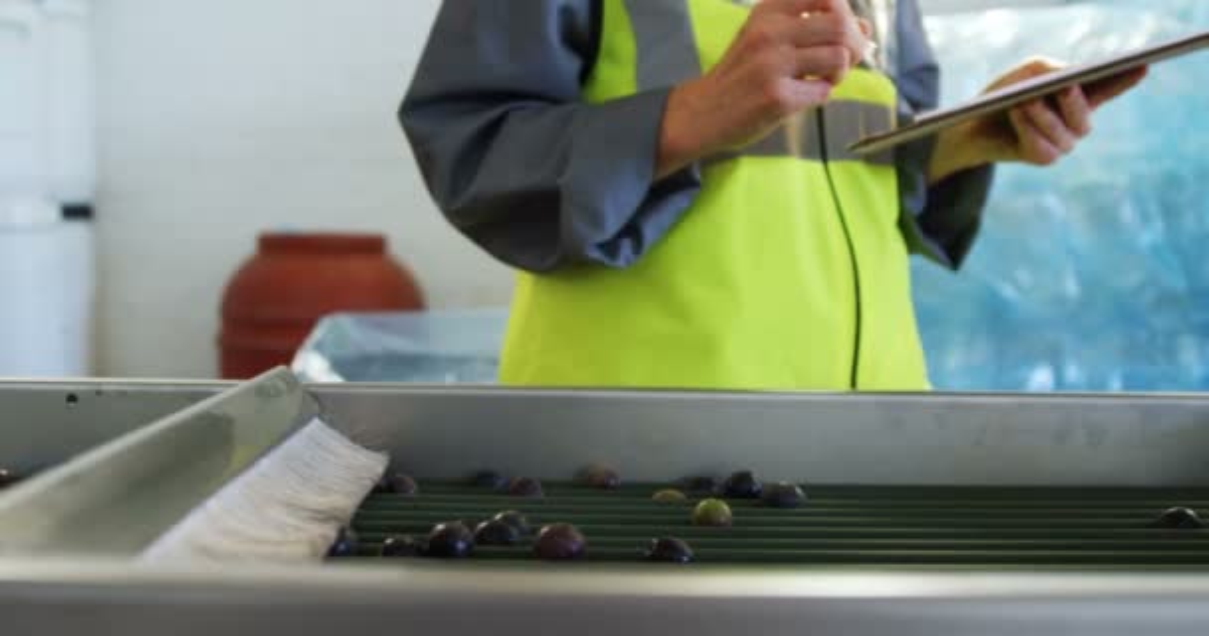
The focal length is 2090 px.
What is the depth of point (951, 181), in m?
2.065
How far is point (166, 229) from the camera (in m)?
3.986
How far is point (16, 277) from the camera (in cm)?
360.5
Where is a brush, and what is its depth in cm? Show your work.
Pixel: (279, 503)
Edge pixels: (146, 561), (382, 454)
Span in the image = √((382 - 146)² + (561 - 454)²) = 259 px
True span ≈ 16.1 cm
Depth = focal length × true span / span in the image = 2090 × 16.1 / 259 = 129.9 cm
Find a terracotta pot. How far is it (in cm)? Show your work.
Pixel: (305, 295)
Edge pixels: (219, 334), (388, 257)
Span in the image = √((388 - 219)² + (334 - 257)²) = 186 px
True span ≈ 31.6 cm
Depth = focal length × true span / span in the image = 2090 × 31.6 / 186 = 355.1 cm
